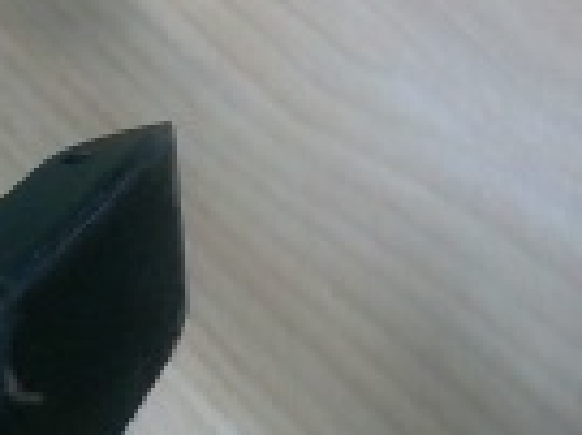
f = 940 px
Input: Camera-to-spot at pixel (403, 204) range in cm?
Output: Approximately 19.6 centimeters.
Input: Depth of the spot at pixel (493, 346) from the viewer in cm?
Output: Approximately 17.9 centimeters.
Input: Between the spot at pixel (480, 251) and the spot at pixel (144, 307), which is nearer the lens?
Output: The spot at pixel (144, 307).
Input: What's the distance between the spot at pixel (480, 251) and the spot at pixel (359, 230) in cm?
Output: Approximately 2.6 centimeters.
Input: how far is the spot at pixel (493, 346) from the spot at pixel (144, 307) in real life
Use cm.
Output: Approximately 10.6 centimeters.
